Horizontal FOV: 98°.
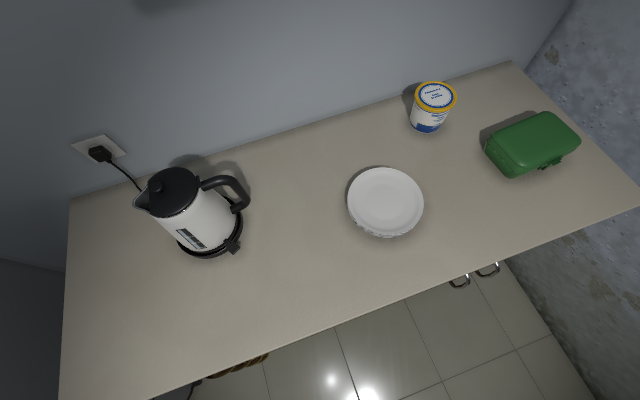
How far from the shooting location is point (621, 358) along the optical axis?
108.7 cm

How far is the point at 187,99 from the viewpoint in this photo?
69.8 centimetres

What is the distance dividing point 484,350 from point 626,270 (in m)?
0.697

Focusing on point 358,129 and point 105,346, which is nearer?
point 105,346

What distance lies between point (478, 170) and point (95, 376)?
1.094 metres

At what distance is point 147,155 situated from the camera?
2.648 ft

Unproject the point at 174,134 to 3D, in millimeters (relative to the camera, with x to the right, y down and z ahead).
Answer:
(-405, -182, 776)

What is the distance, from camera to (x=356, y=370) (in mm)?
1376

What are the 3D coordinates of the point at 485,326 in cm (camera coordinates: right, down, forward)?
(84.6, 64.7, 142.6)

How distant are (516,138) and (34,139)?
120.5 centimetres

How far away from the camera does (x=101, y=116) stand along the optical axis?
0.660 metres

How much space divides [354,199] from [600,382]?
4.783ft

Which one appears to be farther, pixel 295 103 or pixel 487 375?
pixel 487 375

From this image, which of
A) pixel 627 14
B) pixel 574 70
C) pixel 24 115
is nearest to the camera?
pixel 24 115

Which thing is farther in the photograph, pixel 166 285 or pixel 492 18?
pixel 492 18

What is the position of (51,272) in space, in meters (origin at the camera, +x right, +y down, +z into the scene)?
(-1.100, 0.297, 1.143)

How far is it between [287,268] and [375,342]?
97.1 centimetres

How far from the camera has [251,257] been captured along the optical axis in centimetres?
73.2

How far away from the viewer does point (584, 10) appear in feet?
2.739

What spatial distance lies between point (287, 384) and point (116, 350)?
956 mm

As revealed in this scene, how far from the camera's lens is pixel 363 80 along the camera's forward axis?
2.768 ft

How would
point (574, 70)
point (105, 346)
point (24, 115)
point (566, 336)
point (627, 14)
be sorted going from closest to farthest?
1. point (24, 115)
2. point (105, 346)
3. point (627, 14)
4. point (574, 70)
5. point (566, 336)

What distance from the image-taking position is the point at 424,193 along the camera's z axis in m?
0.783
